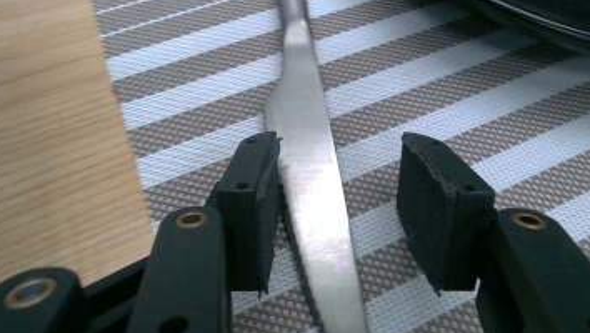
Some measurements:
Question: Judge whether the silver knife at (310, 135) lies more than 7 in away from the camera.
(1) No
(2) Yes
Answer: 1

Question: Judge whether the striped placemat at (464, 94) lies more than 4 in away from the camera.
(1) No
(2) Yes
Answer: 2

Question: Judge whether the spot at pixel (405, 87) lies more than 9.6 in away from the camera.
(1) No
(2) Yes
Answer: 1

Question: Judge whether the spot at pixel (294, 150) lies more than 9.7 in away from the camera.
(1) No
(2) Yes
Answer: 1

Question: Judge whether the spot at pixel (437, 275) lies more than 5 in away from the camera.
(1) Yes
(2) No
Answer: 2

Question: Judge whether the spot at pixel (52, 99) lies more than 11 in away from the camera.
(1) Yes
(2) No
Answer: 2

